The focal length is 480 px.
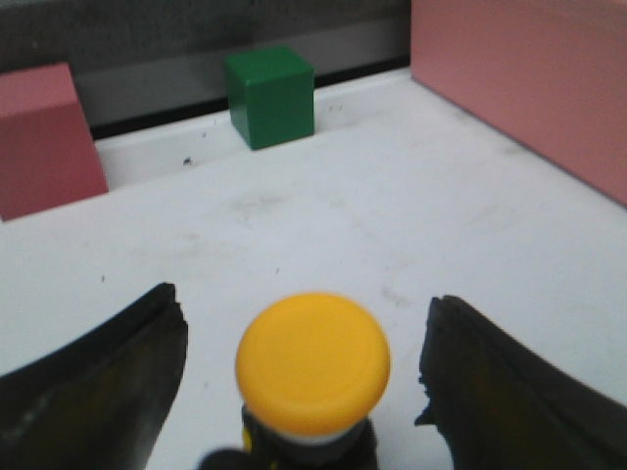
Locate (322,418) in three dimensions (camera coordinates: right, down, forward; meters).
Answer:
(0.002, 0.044, 0.104)

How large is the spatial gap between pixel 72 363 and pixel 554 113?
0.294 meters

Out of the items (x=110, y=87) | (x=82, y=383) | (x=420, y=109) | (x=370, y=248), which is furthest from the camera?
(x=420, y=109)

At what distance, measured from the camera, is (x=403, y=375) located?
0.647 ft

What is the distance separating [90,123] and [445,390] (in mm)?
330

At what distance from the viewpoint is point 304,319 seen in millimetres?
123

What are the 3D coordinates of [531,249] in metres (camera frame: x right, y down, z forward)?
(0.113, 0.019, 0.252)

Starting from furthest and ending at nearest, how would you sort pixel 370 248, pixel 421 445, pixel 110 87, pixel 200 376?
1. pixel 110 87
2. pixel 370 248
3. pixel 200 376
4. pixel 421 445

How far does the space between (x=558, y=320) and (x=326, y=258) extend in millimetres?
112

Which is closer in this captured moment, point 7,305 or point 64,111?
point 7,305

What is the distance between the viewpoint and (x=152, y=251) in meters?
0.259

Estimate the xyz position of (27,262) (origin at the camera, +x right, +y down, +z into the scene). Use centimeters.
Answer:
(-14.9, 2.6, 25.2)

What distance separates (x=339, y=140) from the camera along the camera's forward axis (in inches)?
13.60

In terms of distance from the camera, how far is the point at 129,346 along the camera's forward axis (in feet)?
0.280

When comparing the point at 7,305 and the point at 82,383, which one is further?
the point at 7,305

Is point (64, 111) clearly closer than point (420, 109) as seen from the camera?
Yes

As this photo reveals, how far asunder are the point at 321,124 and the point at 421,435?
0.788 ft

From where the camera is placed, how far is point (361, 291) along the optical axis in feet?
0.765

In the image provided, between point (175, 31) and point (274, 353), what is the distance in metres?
0.283

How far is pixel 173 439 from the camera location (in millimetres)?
178

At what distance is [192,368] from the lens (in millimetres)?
201

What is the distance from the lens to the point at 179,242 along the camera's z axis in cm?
26.3

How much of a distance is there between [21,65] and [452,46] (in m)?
0.290
